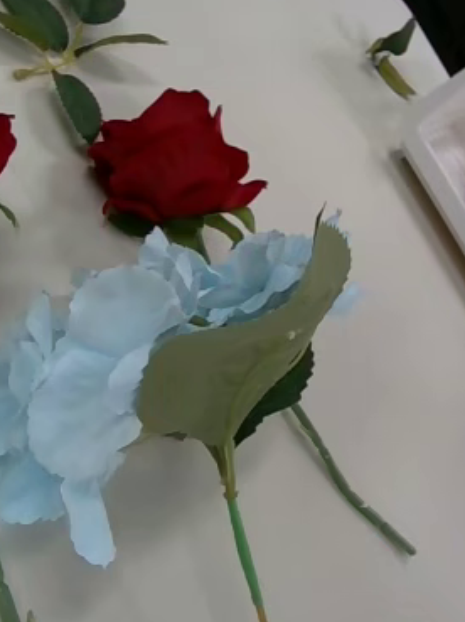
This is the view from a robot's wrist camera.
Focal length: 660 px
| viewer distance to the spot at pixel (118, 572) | 26cm |
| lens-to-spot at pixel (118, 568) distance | 26cm |
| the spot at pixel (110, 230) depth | 34cm |
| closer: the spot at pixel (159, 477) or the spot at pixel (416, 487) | the spot at pixel (159, 477) |
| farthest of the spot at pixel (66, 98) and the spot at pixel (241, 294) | the spot at pixel (66, 98) |
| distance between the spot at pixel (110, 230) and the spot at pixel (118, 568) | 17cm |
